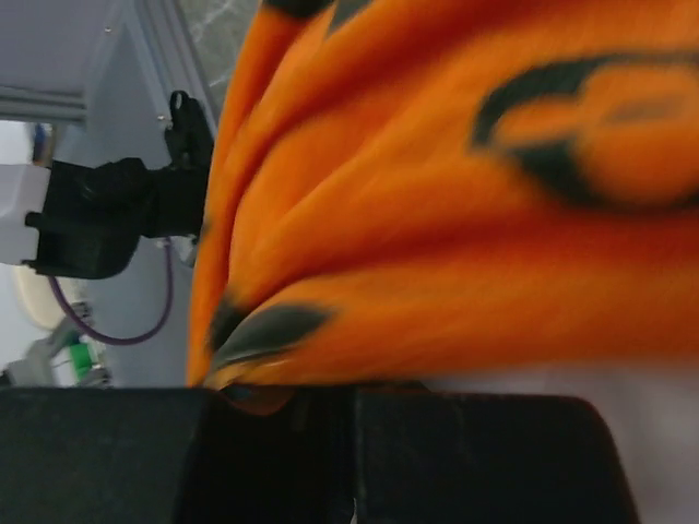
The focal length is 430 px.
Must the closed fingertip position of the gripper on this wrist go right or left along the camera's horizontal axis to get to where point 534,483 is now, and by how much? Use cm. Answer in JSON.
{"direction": "right", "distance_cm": 1.8}

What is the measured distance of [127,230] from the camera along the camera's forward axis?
34.1 centimetres

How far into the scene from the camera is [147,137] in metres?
0.510

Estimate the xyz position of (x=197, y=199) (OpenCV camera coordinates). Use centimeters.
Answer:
(-14.7, -5.5, 39.1)

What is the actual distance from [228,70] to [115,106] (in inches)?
10.89

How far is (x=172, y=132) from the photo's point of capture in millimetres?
449

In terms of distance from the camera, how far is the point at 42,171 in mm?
312

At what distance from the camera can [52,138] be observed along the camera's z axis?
0.743 metres

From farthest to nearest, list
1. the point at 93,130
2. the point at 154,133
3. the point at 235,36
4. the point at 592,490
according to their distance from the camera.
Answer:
the point at 93,130 → the point at 154,133 → the point at 235,36 → the point at 592,490

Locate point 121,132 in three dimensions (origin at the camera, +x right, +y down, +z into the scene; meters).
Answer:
(-0.312, -0.168, 0.561)

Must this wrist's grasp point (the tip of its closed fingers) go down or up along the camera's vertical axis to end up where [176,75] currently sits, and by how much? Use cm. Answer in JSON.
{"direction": "up", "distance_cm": 20.9}

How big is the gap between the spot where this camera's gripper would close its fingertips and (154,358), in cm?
53.8

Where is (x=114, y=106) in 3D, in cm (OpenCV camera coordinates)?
(-32.5, -20.4, 56.6)

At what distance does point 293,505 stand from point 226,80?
0.398 metres

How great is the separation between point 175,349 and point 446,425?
0.574m

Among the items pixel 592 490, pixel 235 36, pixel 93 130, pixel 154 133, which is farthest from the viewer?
pixel 93 130

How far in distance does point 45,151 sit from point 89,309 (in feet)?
0.996

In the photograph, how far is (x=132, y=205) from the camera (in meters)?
0.342

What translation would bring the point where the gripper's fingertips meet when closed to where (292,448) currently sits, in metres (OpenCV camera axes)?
(-0.003, 0.005, -0.095)

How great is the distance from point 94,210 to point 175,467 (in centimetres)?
35.1

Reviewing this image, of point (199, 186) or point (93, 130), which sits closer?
point (199, 186)

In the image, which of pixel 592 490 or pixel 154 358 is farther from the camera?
pixel 154 358

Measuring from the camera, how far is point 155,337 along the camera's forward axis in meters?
0.580

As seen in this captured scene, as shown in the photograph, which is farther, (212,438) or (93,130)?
(93,130)

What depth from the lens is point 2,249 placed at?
30.1 centimetres

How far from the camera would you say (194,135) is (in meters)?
0.422

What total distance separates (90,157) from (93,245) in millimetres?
410
